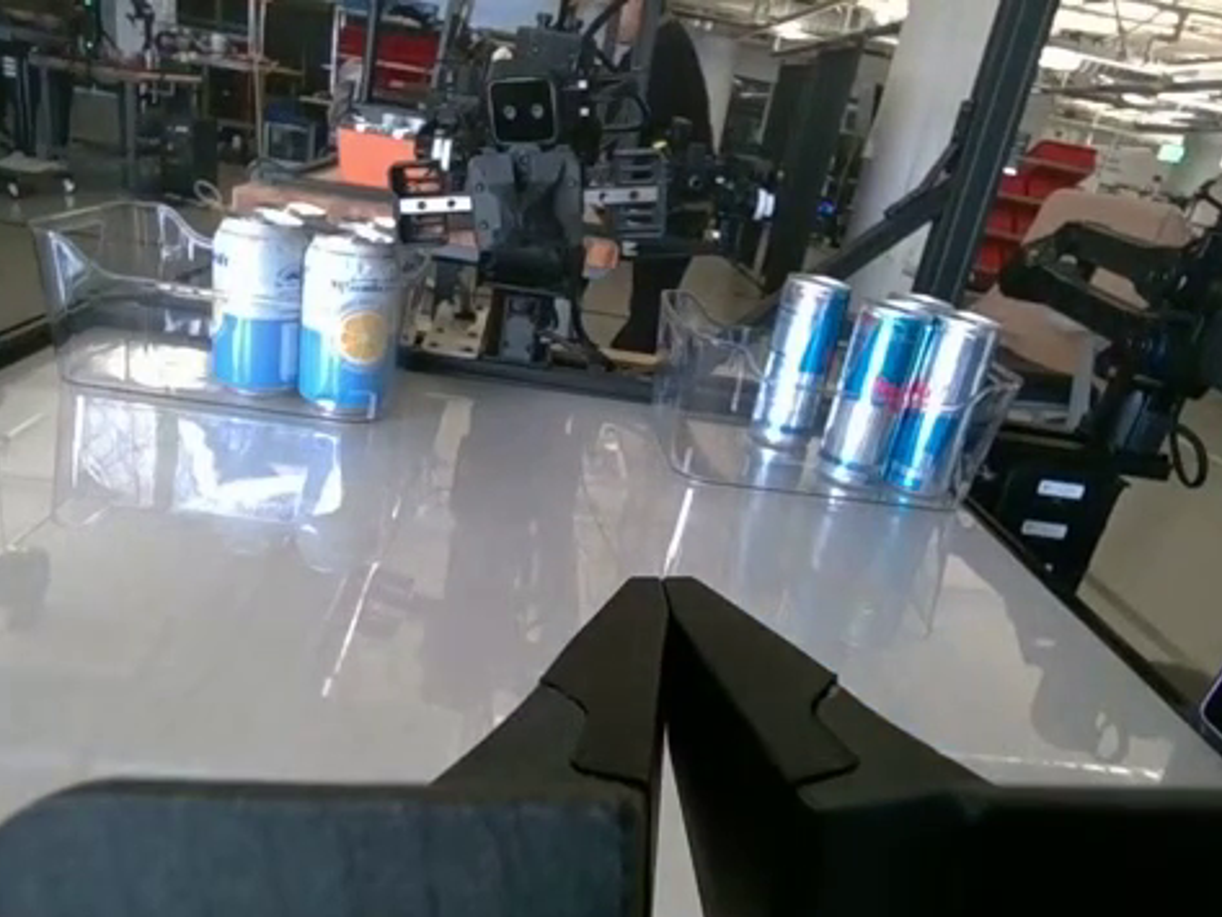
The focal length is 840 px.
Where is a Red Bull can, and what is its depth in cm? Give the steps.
Location: (895, 324)
Endpoints: (841, 381), (905, 402)
Span in the image = sqrt((905 - 841)^2 + (402 - 381)^2) = 67 px
True span: about 5.1 cm
Depth = focal length * true span / span in the image = 840 * 5.1 / 67 = 63.9 cm
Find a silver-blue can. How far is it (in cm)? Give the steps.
Location: (259, 244)
Endpoints: (215, 304), (298, 304)
Span in the image = 298 - 215 = 83 px
True span: about 5.9 cm
Depth = focal length * true span / span in the image = 840 * 5.9 / 83 = 59.7 cm
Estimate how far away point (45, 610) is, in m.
0.35
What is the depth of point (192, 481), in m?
0.47
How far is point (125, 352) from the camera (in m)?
0.64
